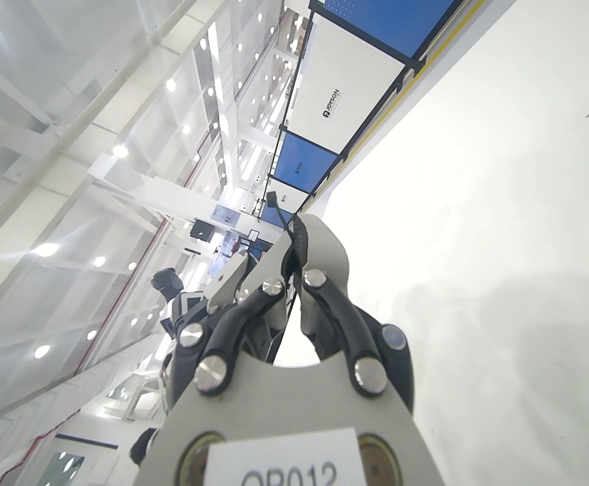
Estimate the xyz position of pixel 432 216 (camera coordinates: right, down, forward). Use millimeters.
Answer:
(151, -16, 234)

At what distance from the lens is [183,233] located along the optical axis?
5.69 m

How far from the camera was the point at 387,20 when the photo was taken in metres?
1.66

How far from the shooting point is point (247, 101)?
5.93 m

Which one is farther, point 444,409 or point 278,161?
point 278,161

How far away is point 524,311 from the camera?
0.424 ft

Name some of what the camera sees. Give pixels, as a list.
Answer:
- black zip tie strap (281, 216)

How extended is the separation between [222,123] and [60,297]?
16.958 ft

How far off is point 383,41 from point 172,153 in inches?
192.90

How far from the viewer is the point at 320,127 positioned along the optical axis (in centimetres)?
271.5

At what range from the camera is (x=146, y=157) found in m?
4.37

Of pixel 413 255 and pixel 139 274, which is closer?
pixel 413 255

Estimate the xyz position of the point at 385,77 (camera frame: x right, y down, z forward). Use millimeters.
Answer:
(841, -1470, 1991)

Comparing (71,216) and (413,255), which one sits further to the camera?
(71,216)

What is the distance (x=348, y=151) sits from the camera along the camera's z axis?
2838 millimetres

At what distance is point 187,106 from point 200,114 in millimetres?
437

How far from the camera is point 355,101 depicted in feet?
7.48

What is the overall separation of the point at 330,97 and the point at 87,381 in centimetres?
718.6
